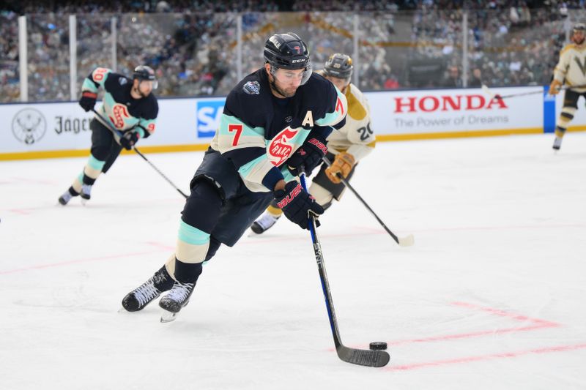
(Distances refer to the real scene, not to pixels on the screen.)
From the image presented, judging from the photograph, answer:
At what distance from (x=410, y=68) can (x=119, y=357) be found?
17.6m

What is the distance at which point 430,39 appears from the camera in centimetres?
2295

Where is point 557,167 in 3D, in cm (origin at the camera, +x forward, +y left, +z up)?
(1621, -252, 26)

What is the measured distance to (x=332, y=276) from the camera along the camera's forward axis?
25.7ft

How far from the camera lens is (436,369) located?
16.4 feet

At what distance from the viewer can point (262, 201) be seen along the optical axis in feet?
20.8

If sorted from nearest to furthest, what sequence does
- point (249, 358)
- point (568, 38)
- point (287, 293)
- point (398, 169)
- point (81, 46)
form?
point (249, 358), point (287, 293), point (398, 169), point (81, 46), point (568, 38)

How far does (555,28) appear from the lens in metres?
23.9

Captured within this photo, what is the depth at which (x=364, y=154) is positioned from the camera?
959cm

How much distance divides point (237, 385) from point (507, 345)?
1077mm

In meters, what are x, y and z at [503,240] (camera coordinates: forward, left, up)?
(9.39, -1.16, -0.25)

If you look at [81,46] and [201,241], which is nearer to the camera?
[201,241]

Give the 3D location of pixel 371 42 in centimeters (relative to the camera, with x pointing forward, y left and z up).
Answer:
(2235, -103, 201)

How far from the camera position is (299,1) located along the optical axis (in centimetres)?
2640

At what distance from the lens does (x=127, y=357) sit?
5.38m

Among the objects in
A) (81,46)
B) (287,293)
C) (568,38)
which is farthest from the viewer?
(568,38)

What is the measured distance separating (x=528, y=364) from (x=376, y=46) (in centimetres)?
1756

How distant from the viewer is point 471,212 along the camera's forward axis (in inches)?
448

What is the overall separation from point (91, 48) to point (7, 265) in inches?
453

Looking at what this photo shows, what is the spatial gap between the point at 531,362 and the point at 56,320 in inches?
78.2

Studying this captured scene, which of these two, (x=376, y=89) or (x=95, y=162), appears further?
(x=376, y=89)

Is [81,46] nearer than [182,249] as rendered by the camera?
No

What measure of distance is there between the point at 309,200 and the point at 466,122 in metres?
17.1
